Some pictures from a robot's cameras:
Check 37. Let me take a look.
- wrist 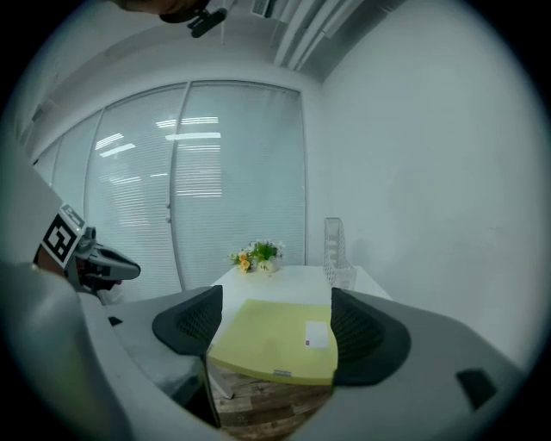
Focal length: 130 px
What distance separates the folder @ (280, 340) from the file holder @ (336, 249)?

49.0 centimeters

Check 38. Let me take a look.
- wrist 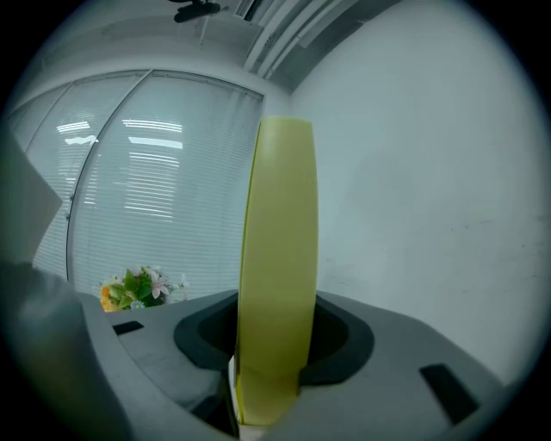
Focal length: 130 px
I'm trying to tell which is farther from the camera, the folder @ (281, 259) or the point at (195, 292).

the point at (195, 292)

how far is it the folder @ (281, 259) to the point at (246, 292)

2.9 centimeters

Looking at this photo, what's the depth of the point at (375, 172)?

43.2 centimeters

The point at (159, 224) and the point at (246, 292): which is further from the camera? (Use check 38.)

the point at (159, 224)

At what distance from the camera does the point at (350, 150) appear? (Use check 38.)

53.9 centimeters

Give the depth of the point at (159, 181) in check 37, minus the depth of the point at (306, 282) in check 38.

71.3 centimeters

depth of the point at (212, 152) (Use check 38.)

71.1 centimeters

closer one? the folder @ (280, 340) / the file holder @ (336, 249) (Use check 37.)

the folder

